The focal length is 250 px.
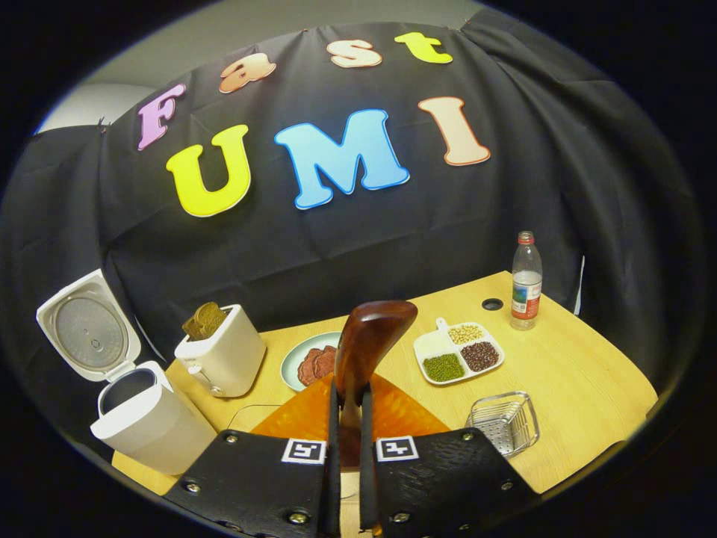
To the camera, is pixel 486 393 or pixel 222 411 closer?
pixel 486 393

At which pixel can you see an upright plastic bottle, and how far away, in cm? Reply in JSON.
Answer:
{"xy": [526, 288], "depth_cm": 37.3}

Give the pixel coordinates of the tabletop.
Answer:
(577, 388)

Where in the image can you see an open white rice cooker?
[148, 418]

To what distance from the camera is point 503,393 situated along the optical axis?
0.289 metres

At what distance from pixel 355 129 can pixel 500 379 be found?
0.795 m

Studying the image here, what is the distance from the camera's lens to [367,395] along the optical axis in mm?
104

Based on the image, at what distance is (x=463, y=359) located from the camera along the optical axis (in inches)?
14.99

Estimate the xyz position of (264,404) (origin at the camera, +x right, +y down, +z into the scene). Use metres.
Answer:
(-0.187, 0.313, 0.392)

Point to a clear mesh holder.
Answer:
(506,422)

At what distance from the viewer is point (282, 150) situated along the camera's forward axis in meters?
0.628

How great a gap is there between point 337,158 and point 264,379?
0.706 metres

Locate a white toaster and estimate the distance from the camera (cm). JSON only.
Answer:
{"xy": [227, 359], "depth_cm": 40.6}

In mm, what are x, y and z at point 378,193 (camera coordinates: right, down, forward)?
(60, -253, 687)

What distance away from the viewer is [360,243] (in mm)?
727

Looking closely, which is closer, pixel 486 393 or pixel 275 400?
pixel 486 393

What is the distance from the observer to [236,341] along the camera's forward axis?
457mm

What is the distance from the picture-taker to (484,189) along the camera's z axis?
0.682 meters

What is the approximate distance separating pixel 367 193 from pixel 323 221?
16.3 cm

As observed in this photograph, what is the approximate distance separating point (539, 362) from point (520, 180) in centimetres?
65.6

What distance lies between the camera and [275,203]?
0.675 meters

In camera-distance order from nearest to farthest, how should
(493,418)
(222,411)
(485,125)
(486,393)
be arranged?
1. (493,418)
2. (486,393)
3. (222,411)
4. (485,125)

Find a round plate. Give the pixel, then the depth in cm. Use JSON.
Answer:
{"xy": [301, 359], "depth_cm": 51.4}
